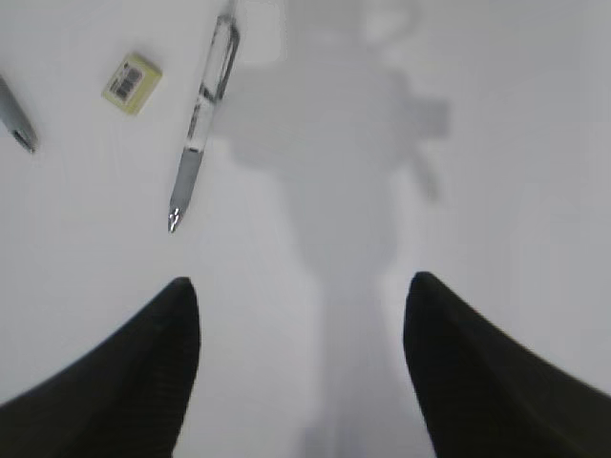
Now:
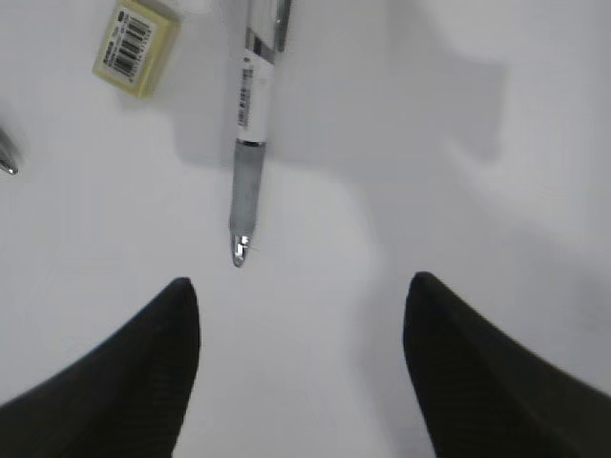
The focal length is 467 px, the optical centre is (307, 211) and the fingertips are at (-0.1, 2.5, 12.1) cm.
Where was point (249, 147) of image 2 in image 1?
[192, 152]
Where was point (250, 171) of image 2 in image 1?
[190, 168]
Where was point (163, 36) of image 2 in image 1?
[150, 80]
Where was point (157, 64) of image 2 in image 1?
[143, 95]
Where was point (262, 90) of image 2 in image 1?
[204, 118]
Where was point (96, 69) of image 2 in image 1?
[104, 93]
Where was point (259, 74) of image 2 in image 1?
[204, 108]
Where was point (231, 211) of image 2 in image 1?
[173, 191]
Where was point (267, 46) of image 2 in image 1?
[212, 94]
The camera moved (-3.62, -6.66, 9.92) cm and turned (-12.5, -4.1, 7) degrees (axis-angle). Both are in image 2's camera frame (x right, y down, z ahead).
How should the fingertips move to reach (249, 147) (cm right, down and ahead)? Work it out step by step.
Same point in image 1: (192, 152)
Lens distortion: small
With the camera's turn undone = (192, 152) rotated by (12.5, 4.1, -7) degrees = (209, 59)
Disparity in y = 59 - 147 = -88 px
Pixels from centre = 59 - 211 = -152 px
Depth = (focal length × move down - pixels from centre × move ahead) / disparity = (467 × (-6.66) - (-152) × 9.92) / (-88) = (-3110.22 - (-1507.84)) / (-88) = -1602.38 / (-88) = 18.2 cm
Right of the camera = (x - centre x) × depth / focal length = (249 - 307) × 18.2 / 467 = -2.3 cm
Down from the camera = (y - centre y) × depth / focal length = (147 - 211) × 18.2 / 467 = -2.5 cm
Offset = (right, down, depth) - fingertips = (-2.3, -2.5, 18.2) - (-0.1, 2.5, 12.1) = (-2.2, -5.0, 6.1) cm
Between the fingers? no
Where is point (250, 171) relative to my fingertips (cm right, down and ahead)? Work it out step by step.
Same point in image 1: (190, 168)
Lens distortion: small
With the camera's turn undone = (190, 168) rotated by (12.5, 4.1, -7) degrees = (210, 76)
Disparity in y = 76 - 171 = -95 px
Pixels from centre = 76 - 211 = -135 px
Depth = (focal length × move down - pixels from centre × move ahead) / disparity = (467 × (-6.66) - (-135) × 9.92) / (-95) = (-3110.22 - (-1339.2)) / (-95) = -1771.02 / (-95) = 18.6 cm
Right of the camera = (x - centre x) × depth / focal length = (250 - 307) × 18.6 / 467 = -2.3 cm
Down from the camera = (y - centre y) × depth / focal length = (171 - 211) × 18.6 / 467 = -1.6 cm
Offset = (right, down, depth) - fingertips = (-2.3, -1.6, 18.6) - (-0.1, 2.5, 12.1) = (-2.2, -4.1, 6.5) cm
Between the fingers? no
